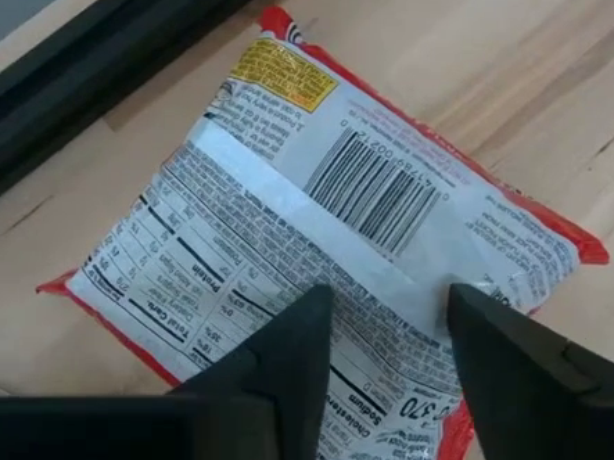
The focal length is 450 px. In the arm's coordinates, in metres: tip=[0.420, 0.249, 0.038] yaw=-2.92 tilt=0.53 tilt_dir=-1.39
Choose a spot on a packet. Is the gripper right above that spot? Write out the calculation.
Packet: at (323, 237)
Where the gripper would land: (396, 306)
Gap right in the image ≈ -0.017 m
Gap up in the image ≈ 0.015 m
Image right, in the arm's axes = (cos(yaw), sin(yaw)) = (cos(-2.92), sin(-2.92)) = (-0.976, -0.220)
Image up, in the arm's axes = (-sin(yaw), cos(yaw)) = (0.220, -0.976)
Move = gap right × image right + gap up × image up = -0.017 × (-0.976, -0.220) + 0.015 × (0.220, -0.976) = (0.020, -0.011) m
Target = tip + move = (0.420, 0.249) + (0.020, -0.011) = (0.440, 0.238) m
Length of the move = √(0.020² + (-0.011)²) = 0.023 m
Lined up (within 0.02 m)? 0.023 ≥ 0.02, so no
